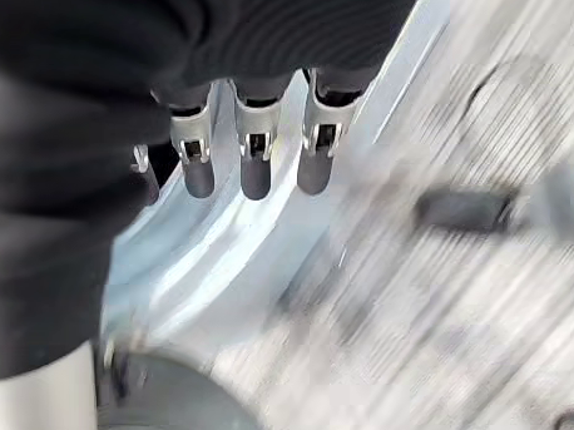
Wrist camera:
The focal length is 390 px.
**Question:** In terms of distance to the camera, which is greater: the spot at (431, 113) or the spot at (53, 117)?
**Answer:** the spot at (431, 113)

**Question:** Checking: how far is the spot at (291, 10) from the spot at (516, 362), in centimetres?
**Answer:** 55.7 cm

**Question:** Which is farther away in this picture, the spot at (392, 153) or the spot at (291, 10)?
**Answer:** the spot at (392, 153)

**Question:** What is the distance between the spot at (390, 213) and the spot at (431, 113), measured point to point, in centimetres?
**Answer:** 13.6 cm

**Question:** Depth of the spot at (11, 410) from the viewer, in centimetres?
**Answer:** 5.8 cm

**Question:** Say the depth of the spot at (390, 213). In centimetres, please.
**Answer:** 58.3 cm

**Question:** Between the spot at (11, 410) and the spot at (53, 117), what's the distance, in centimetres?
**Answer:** 4.9 cm

